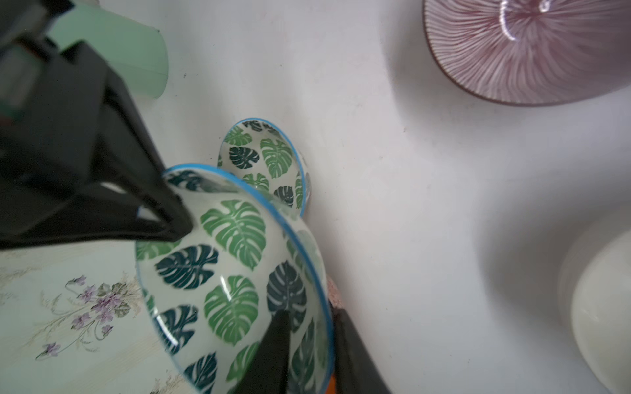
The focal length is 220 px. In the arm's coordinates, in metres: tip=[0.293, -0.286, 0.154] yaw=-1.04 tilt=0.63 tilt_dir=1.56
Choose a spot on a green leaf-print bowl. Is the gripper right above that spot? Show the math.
Green leaf-print bowl: pixel (244, 268)
Going straight down, the gripper lands at: (389, 228)
Offset right in the picture ≈ -0.068 m
Offset up in the picture ≈ -0.005 m
Picture right, in the arm's axes = (cos(yaw), sin(yaw)) = (cos(-1.04), sin(-1.04)) = (0.506, -0.862)
Picture up, in the arm's axes = (-sin(yaw), cos(yaw)) = (0.862, 0.506)
Move = offset right × picture right + offset up × picture up = -0.068 × (0.506, -0.862) + (-0.005) × (0.862, 0.506) = (-0.039, 0.056) m
New position = tip + move = (0.293, -0.286) + (-0.039, 0.056) = (0.254, -0.230) m
Distance to move = √((-0.039)² + 0.056²) = 0.068 m
Lined up (within 0.02 m)? 0.068 ≥ 0.02, so no
